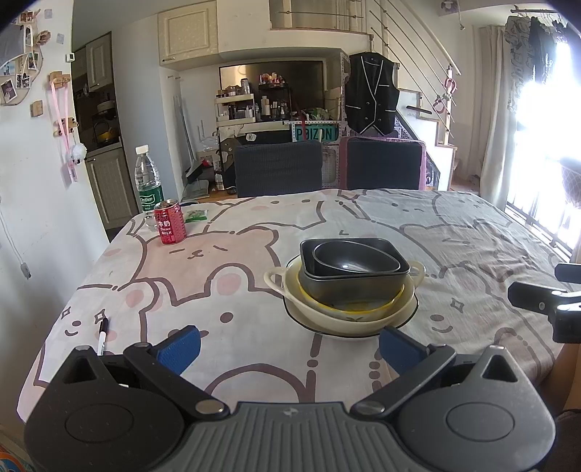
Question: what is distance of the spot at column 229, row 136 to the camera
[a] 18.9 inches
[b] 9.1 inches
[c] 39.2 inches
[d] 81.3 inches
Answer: d

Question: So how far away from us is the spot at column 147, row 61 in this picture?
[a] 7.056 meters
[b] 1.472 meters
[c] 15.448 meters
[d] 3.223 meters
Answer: b

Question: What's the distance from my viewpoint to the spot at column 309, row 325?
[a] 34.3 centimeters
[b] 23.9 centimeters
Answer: a

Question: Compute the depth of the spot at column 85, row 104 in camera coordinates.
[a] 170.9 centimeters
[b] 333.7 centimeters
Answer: a

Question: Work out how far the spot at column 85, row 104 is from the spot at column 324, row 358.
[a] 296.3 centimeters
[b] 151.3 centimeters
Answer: a

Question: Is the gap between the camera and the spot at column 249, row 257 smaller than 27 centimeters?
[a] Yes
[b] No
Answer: b

